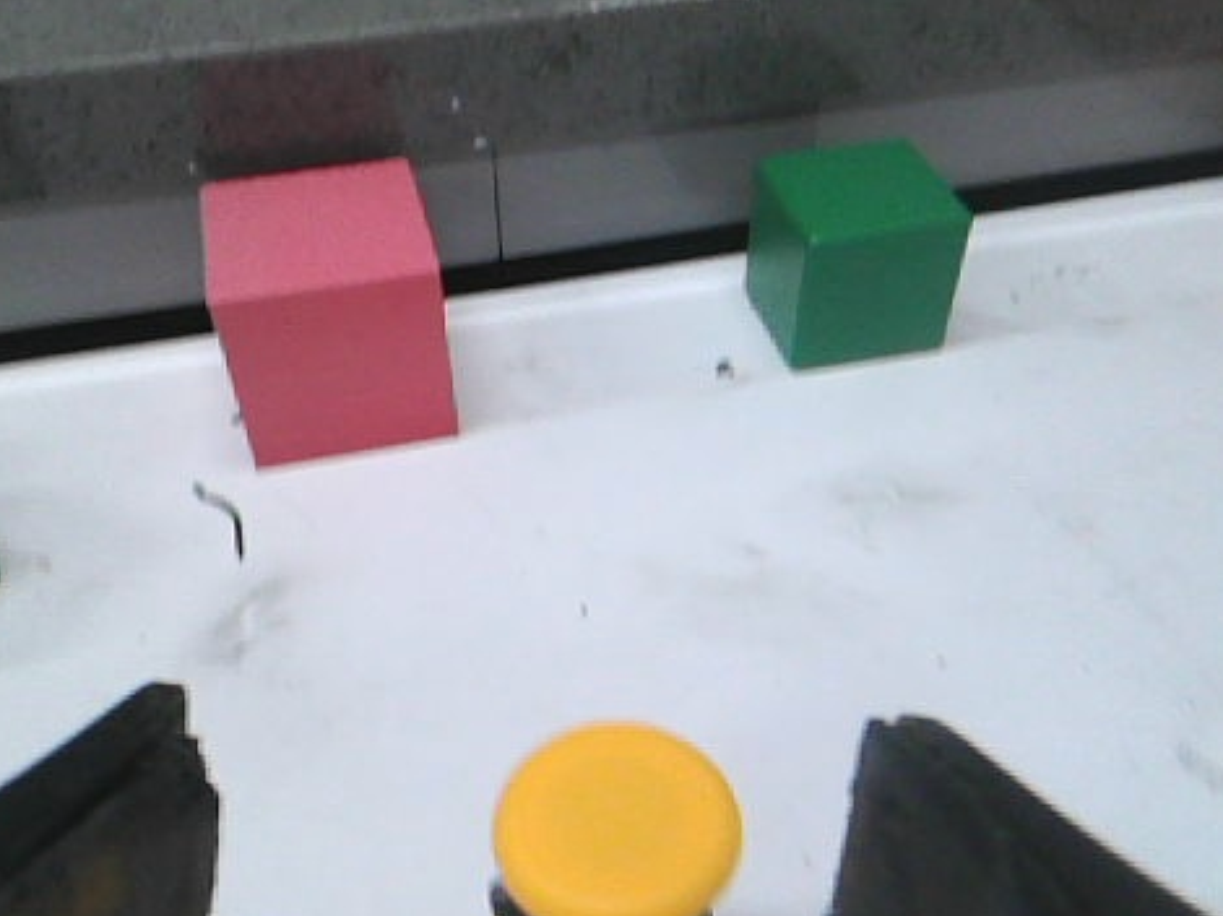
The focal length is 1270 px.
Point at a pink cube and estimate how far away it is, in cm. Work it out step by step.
Pixel: (323, 279)
Edge pixels: (307, 172), (346, 450)
Size in pixels = √((346 - 307)² + (450 - 172)²) = 281 px
Physical size ≈ 7.9 cm
Distance = focal length · physical size / size in pixels = 1270 · 7.9 / 281 = 35.7 cm
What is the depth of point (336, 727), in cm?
29.9
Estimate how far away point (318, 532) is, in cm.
34.5
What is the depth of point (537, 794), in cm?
20.4
